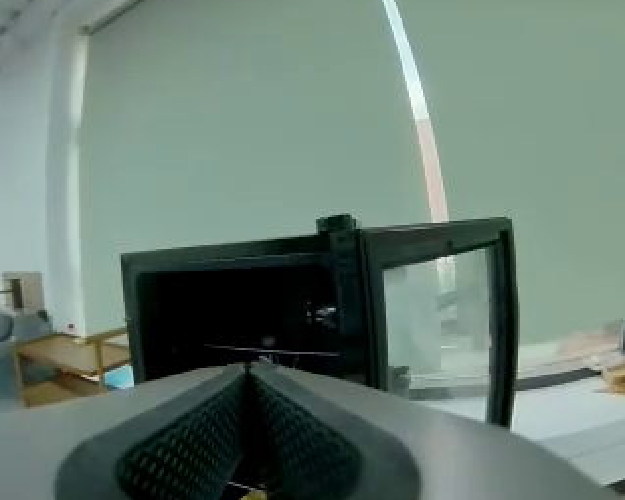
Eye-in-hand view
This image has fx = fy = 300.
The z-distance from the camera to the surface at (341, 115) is 1044 millimetres.
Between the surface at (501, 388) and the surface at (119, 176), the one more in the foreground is the surface at (501, 388).
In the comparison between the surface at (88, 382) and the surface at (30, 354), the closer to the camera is the surface at (30, 354).
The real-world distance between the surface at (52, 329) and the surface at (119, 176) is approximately 884 millimetres.
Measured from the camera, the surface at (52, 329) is 1164 millimetres away.
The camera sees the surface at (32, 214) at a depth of 1199 millimetres.
